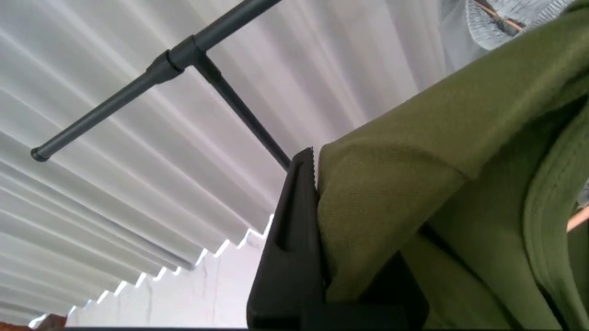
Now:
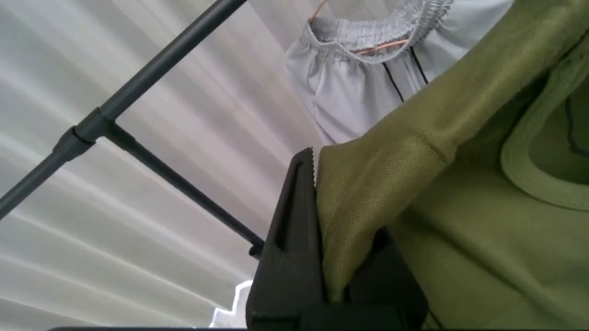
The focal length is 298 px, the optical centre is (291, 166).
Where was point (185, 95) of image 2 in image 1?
[264, 19]
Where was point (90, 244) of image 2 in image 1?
[153, 145]
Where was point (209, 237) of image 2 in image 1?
[257, 164]
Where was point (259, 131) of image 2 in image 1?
[330, 72]
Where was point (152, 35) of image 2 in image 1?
out of view
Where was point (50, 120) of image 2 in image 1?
[133, 22]
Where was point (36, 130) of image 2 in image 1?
[120, 29]
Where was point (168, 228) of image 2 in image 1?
[222, 147]
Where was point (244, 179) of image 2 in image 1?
[303, 118]
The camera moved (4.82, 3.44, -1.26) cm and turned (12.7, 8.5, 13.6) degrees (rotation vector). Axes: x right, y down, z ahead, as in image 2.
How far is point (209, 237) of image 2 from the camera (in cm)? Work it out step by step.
In image 1: (257, 164)
Lens distortion: small
Without the rotation = (257, 164) rotated by (-12.7, -8.5, -13.6) degrees = (218, 246)
Shift in x = 218 - 209 = 9 px, too small to triangulate
Depth by eye: about 135.4 cm
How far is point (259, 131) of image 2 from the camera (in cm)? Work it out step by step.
In image 1: (330, 72)
Lens distortion: small
Without the rotation = (330, 72) rotated by (-12.7, -8.5, -13.6) degrees = (271, 140)
Shift in x = 271 - 259 = 12 px
Pixels from centre = 271 - 291 = -20 px
Depth = (focal length * move right - pixels from centre * move ahead) / shift = (298 * 4.82 - (-20) * (-1.26)) / 12 = (1436.36 - 25.2) / 12 = 1411.16 / 12 = 117.6 cm
